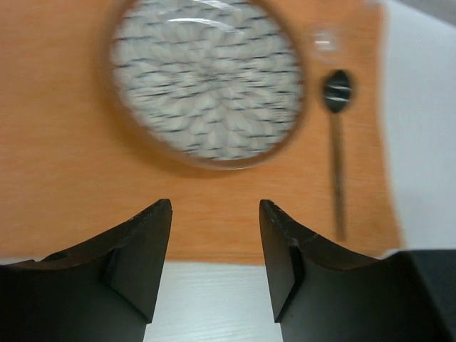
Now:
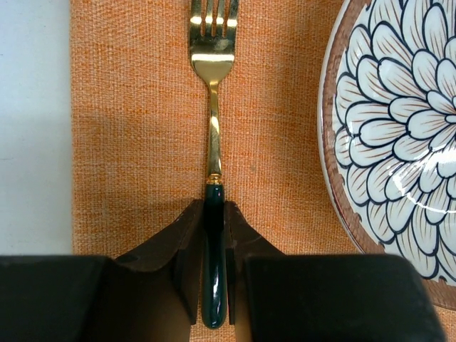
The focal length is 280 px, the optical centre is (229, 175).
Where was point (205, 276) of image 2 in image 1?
moved
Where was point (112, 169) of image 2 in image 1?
out of view
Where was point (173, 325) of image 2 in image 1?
on the gripper
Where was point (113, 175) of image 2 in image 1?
out of view
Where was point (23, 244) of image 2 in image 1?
out of view
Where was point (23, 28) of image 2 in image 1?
out of view
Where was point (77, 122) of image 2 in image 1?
out of view
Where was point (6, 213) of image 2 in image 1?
out of view
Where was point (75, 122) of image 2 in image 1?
out of view
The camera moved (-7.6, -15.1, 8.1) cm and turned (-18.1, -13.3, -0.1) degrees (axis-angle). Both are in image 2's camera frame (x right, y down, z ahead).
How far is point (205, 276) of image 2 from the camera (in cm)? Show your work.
In image 1: it moved, so can't triangulate
Estimated depth ≈ 14.9 cm
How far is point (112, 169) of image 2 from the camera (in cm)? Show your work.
In image 1: out of view, so can't triangulate
Estimated depth ≈ 13.3 cm
